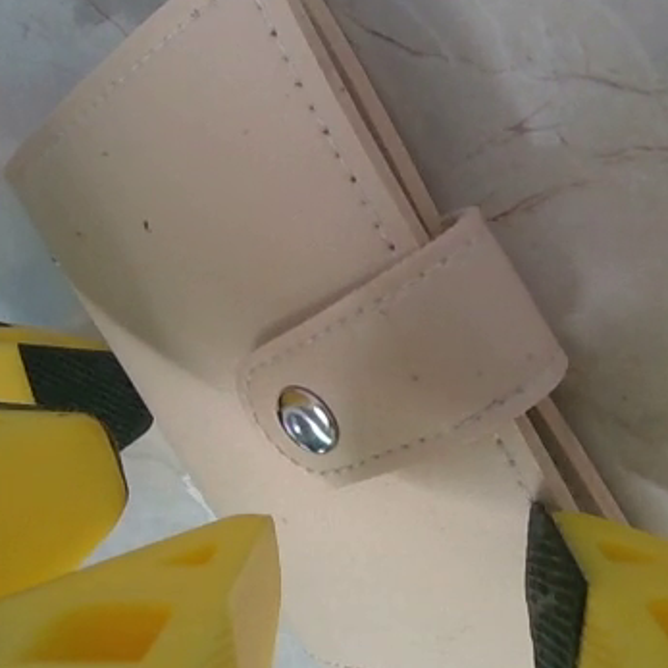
From fingertips to the metal stud, what's the distance? -> Roughly 2cm.
